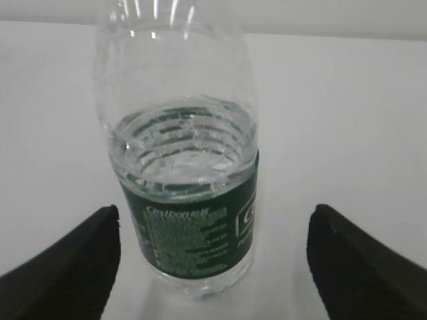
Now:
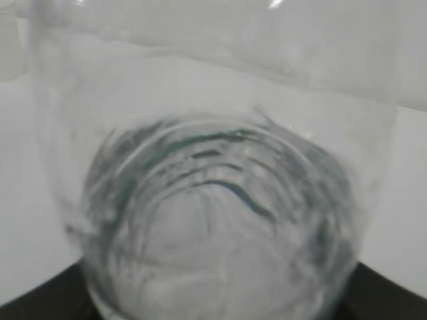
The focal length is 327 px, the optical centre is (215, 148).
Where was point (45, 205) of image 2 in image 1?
out of view
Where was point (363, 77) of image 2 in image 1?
[294, 13]
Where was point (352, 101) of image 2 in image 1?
[287, 39]
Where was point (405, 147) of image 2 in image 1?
[340, 71]
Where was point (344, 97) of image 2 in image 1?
[279, 36]
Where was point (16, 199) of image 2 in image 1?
out of view
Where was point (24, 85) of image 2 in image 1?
out of view
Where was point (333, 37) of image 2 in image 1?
out of view
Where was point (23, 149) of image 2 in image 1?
out of view
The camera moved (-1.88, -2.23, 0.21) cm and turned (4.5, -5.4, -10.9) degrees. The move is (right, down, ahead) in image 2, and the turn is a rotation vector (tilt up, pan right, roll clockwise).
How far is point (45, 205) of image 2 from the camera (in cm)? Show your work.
Same point in image 1: out of view, so can't triangulate
Depth by eye ≈ 24.5 cm
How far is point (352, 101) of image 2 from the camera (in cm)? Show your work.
Same point in image 1: (287, 39)
Lens distortion: small
Without the rotation = (287, 39) rotated by (-4.5, 5.4, 10.9) degrees = (335, 83)
Parallax in y = 83 − 101 = -18 px
Pixels from centre = 83 − 148 = -65 px
Depth = (focal length × move down − pixels from centre × move ahead) / parallax = (327 × (-2.23) − (-65) × 0.21) / (-18) = (-729.21 − (-13.65)) / (-18) = -715.56 / (-18) = 39.8 cm
